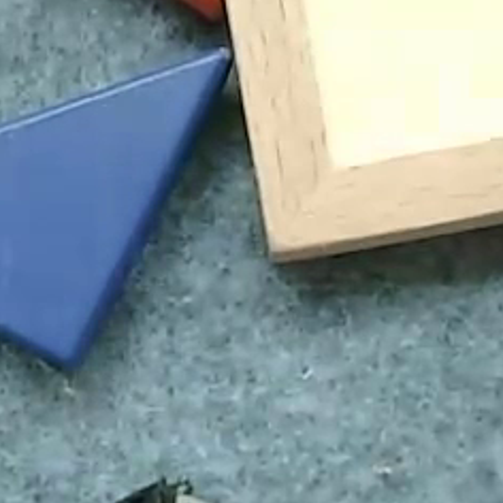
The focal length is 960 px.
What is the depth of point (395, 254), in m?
0.13
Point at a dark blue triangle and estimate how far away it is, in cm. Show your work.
Location: (20, 212)
Edges: (1, 126), (80, 358)
Size in the image = sqrt((80 - 1)**2 + (358 - 126)**2) = 245 px
Physical size ~ 3.3 cm
Depth = focal length * physical size / size in the image = 960 * 3.3 / 245 = 12.9 cm
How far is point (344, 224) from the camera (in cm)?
12.5
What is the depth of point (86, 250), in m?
0.13
